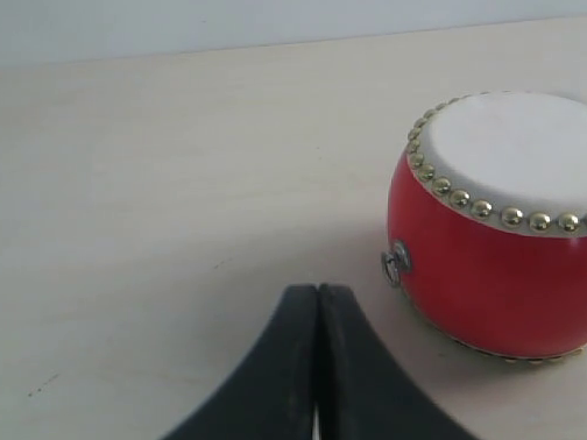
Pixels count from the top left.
1. Could you figure out which of point 43,101 and point 571,191 is farther away?
Point 43,101 is the farther one.
2. What distance separates point 358,286 from the camera?
Depth: 36.8 cm.
3. quick q: point 502,45 farther from cam than point 34,183?
Yes
